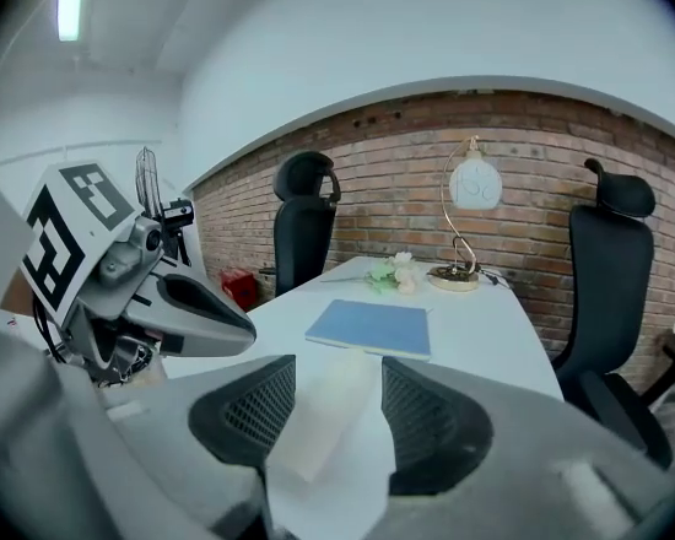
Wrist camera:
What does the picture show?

A wrist or hand-held camera view of a gripper over a white table with a blue book-like item, flowers and a lamp, in a room with a brick wall.

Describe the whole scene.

A gripper with dark, textured pads reaches over a white table holding a flat blue item, pale flowers and a lamp with a round white shade. Another gripper with black-and-white square markers is on the left. Black office chairs stand by the table in front of a brick wall with white above it.

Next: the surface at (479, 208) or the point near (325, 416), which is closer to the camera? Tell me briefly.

The point near (325, 416) is in front.

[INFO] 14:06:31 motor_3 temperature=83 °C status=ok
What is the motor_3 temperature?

83 °C

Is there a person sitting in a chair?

No, nobody is sitting in the chairs.

